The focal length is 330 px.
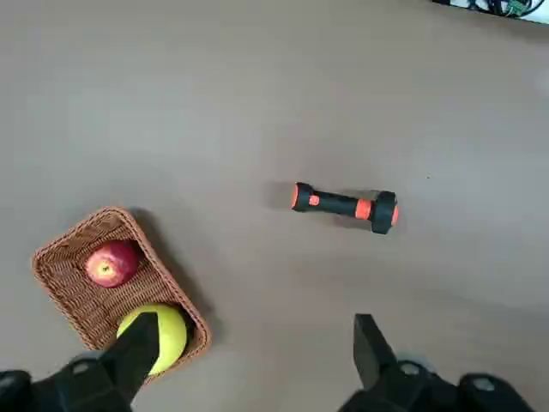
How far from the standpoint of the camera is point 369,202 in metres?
0.542

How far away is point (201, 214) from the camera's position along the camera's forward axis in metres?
0.594

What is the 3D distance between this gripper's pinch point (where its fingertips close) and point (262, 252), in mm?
448

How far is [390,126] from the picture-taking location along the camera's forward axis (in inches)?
23.02

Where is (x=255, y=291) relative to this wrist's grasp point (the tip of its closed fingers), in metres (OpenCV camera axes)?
(-0.030, 0.097, 0.452)

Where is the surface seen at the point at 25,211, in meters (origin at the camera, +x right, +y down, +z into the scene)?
(-0.446, 0.001, 0.587)

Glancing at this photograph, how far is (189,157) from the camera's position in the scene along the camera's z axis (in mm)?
584

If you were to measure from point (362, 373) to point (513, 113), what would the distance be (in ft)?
2.100

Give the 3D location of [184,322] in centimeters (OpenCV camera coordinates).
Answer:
(-15.3, 18.6, 55.2)

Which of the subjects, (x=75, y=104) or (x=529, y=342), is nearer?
(x=75, y=104)

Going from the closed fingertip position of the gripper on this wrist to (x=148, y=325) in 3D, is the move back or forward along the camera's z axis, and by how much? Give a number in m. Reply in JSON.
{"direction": "back", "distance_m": 0.027}

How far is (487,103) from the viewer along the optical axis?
0.579 meters

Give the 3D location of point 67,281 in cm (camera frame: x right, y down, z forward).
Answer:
(-35.0, 12.0, 55.4)

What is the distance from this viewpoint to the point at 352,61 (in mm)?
572

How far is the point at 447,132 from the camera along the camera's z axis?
585 mm

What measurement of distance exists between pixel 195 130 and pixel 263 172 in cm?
14.0

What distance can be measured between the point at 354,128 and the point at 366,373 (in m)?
0.520

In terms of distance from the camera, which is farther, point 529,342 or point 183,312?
point 529,342

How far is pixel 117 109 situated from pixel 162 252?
0.861 feet

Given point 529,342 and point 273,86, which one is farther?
point 529,342

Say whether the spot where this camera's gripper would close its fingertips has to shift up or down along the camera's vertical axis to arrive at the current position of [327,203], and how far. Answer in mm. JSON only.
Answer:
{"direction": "up", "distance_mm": 62}

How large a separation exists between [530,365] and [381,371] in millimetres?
730

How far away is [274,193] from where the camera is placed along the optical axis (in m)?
0.595

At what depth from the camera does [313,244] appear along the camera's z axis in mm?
603

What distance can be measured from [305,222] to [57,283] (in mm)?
428
